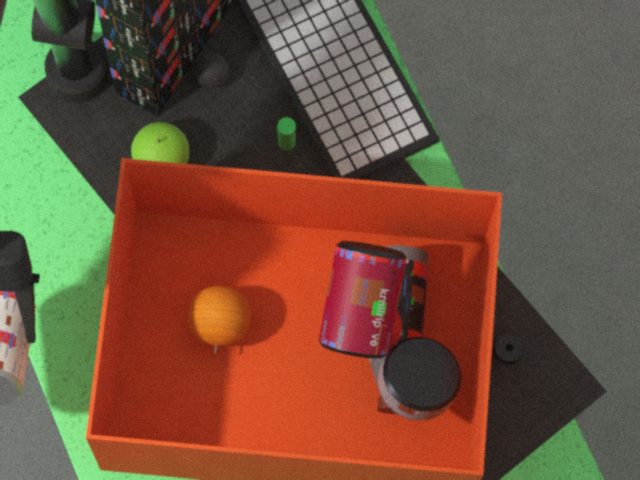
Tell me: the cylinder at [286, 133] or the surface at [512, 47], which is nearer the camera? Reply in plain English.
Of the cylinder at [286, 133] and the surface at [512, 47], the camera is closer to the cylinder at [286, 133].

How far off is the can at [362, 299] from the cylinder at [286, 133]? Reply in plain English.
Going straight from the cylinder at [286, 133] to the can at [362, 299] covers 1 foot.

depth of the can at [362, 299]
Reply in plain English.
Seen from the camera, the can at [362, 299] lies at a depth of 7 feet.

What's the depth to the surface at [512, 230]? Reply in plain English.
Looking through the camera, the surface at [512, 230] is about 10 feet away.

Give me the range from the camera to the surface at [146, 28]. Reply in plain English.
The camera sees the surface at [146, 28] at a depth of 7 feet.

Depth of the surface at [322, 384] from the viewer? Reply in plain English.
The surface at [322, 384] sits 7 feet from the camera.

